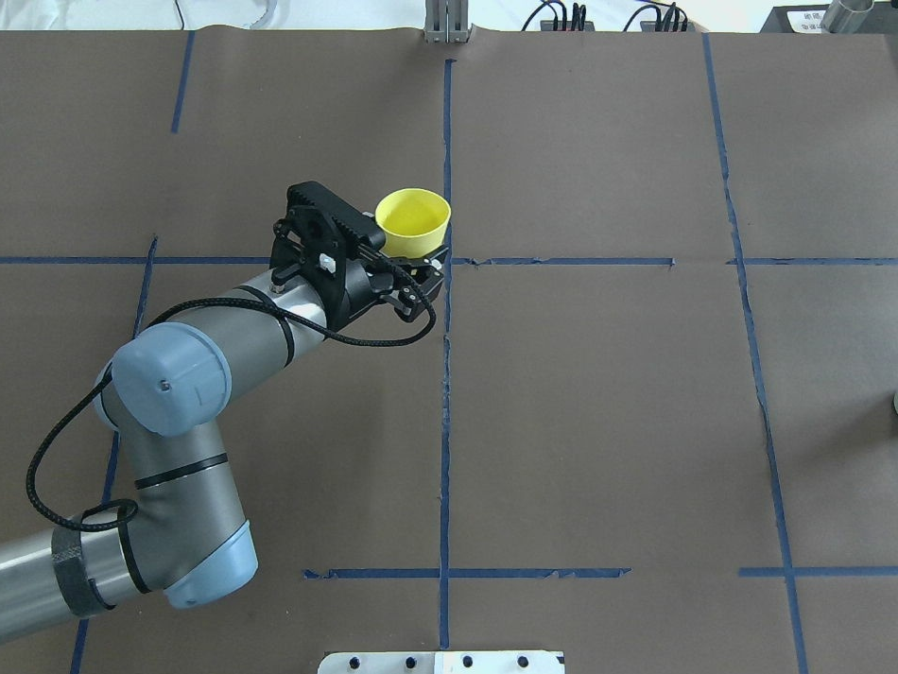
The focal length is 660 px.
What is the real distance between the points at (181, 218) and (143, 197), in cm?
6.7
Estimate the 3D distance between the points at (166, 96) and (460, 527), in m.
0.760
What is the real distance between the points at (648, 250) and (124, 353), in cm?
67.6
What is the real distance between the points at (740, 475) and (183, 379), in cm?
64.3
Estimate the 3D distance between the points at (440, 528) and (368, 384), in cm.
19.8
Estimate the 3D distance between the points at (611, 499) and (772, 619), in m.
0.215
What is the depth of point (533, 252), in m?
0.899
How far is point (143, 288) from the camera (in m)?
0.882
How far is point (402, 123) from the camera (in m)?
0.979
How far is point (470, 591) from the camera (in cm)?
74.9
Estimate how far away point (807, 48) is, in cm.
103.2
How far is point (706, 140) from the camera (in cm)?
97.3
